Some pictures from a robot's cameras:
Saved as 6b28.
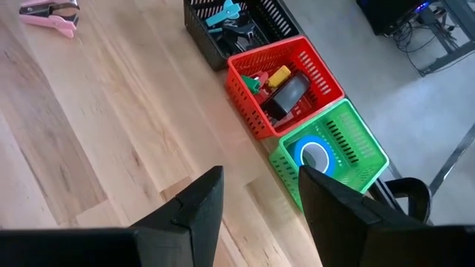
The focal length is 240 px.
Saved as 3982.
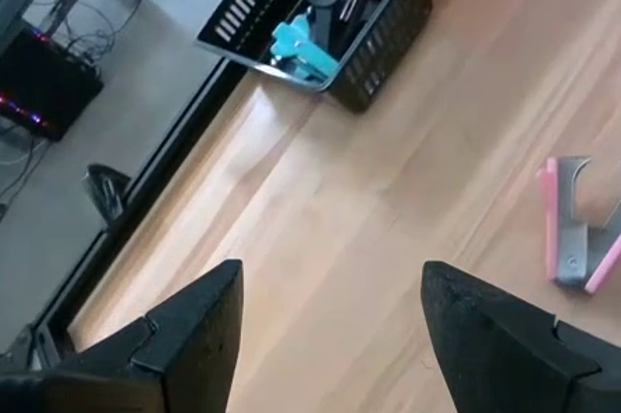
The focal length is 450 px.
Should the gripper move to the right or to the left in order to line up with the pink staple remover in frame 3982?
right

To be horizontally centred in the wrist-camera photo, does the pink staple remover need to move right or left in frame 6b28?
right

